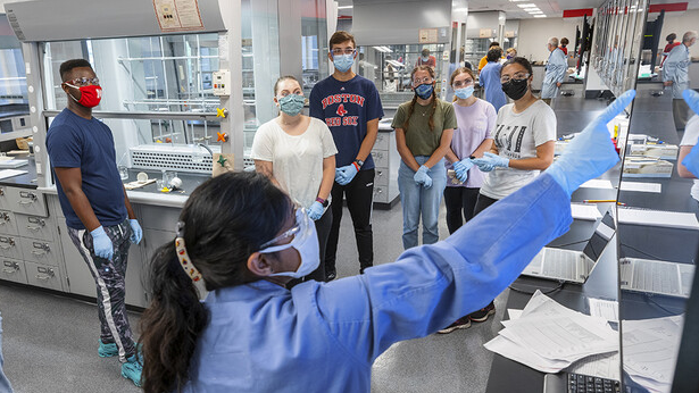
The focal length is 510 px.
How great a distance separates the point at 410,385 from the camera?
2.69m

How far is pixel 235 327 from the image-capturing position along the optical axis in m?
0.89

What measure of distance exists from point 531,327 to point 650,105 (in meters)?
0.75

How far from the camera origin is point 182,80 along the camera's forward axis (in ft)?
11.1

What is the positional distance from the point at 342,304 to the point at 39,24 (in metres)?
3.25

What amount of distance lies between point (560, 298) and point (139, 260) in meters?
2.60

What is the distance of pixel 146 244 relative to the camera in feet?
10.8

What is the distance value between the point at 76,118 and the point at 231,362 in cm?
202

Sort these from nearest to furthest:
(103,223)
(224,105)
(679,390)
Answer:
(679,390), (103,223), (224,105)

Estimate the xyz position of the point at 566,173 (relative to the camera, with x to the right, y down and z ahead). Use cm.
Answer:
(44, -5, 111)

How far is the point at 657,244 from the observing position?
101cm

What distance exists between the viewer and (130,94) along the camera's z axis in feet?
11.7

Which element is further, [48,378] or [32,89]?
[32,89]

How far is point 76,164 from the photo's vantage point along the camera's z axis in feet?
7.75

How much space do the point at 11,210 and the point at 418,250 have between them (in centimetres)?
354

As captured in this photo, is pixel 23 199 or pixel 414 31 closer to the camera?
pixel 23 199

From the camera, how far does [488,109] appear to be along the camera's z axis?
139 inches

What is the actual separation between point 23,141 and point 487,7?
35.1 ft

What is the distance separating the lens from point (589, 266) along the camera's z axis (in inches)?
82.1

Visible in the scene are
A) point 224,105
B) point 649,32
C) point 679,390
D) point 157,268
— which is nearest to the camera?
point 679,390

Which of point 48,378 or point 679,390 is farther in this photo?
point 48,378

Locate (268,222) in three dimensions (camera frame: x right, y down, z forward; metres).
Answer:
(-0.16, 0.05, 0.95)

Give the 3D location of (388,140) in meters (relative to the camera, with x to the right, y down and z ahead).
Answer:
(0.35, -0.57, 5.16)
